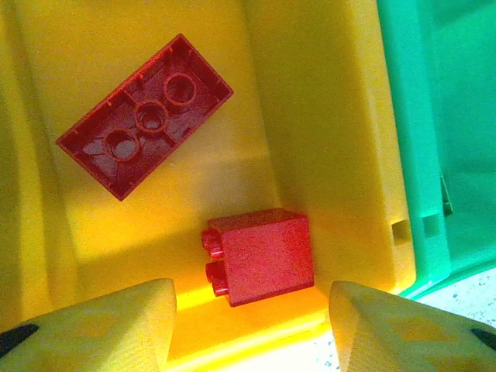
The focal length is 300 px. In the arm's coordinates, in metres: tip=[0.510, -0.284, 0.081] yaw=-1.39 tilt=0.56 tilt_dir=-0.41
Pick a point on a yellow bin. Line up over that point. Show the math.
Yellow bin: at (325, 115)
Going straight down, the gripper lands at: (229, 270)
Offset right in the picture ≈ 0.027 m
Offset up in the picture ≈ 0.058 m
Picture right, in the arm's axes = (cos(yaw), sin(yaw)) = (cos(-1.39), sin(-1.39)) = (0.180, -0.984)
Picture up, in the arm's axes = (-sin(yaw), cos(yaw)) = (0.984, 0.180)
Move = offset right · picture right + offset up · picture up = 0.027 · (0.180, -0.984) + 0.058 · (0.984, 0.180) = (0.062, -0.016) m
Target = tip + move = (0.510, -0.284) + (0.062, -0.016) = (0.572, -0.300) m
Length of the move = √(0.062² + (-0.016)²) = 0.064 m
Lined up before moving (within 0.02 m)? 0.064 ≥ 0.02, so no
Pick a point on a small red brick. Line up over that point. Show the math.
Small red brick: at (263, 256)
Going straight down, the gripper lands at: (229, 270)
Offset right in the picture ≈ 0.014 m
Offset up in the picture ≈ 0.005 m
Picture right, in the arm's axes = (cos(yaw), sin(yaw)) = (cos(-1.39), sin(-1.39)) = (0.180, -0.984)
Picture up, in the arm's axes = (-sin(yaw), cos(yaw)) = (0.984, 0.180)
Move = offset right · picture right + offset up · picture up = 0.014 · (0.180, -0.984) + 0.005 · (0.984, 0.180) = (0.007, -0.013) m
Target = tip + move = (0.510, -0.284) + (0.007, -0.013) = (0.517, -0.297) m
Length of the move = √(0.007² + (-0.013)²) = 0.015 m
Lined up before moving (within 0.02 m)? 0.015 < 0.02, so yes
